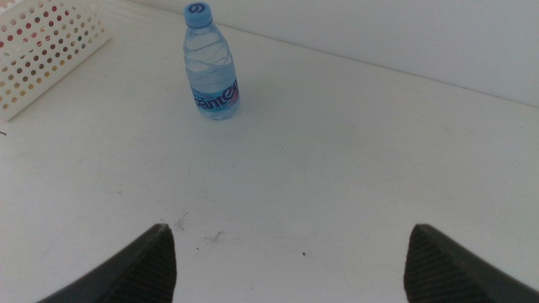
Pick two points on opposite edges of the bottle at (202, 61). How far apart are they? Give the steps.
Real size ≈ 6.1 cm
Opposite edges: (185, 66), (230, 55)
Apparent size = sqrt((230 - 185)^2 + (66 - 55)^2) = 46 px
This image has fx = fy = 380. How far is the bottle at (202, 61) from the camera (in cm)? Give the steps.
Distance = focal length * real size / apparent size = 380 * 6.1 / 46 = 50.4 cm
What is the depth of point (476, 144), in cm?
52.4
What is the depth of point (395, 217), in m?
0.460
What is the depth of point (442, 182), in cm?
48.8
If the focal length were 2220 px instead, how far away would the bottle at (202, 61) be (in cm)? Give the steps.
Distance = focal length * real size / apparent size = 2220 * 6.1 / 46 = 294.4 cm
